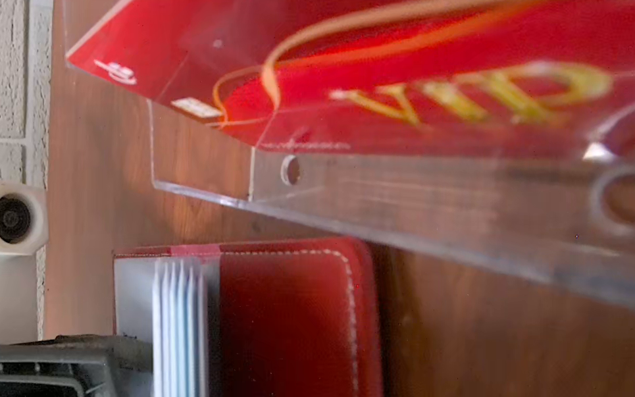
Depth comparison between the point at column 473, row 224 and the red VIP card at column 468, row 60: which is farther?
the point at column 473, row 224
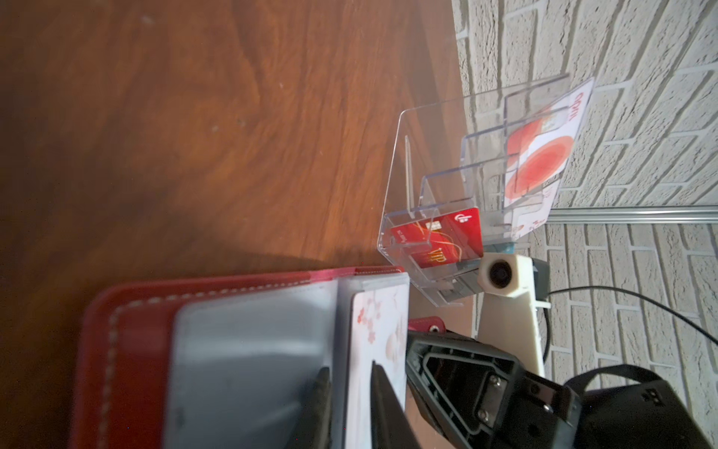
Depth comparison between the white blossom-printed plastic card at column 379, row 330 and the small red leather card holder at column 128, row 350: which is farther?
the white blossom-printed plastic card
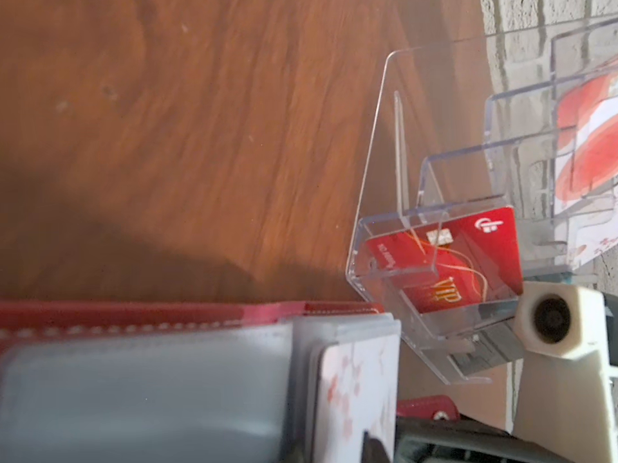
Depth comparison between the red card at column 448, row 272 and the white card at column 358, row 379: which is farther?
the red card
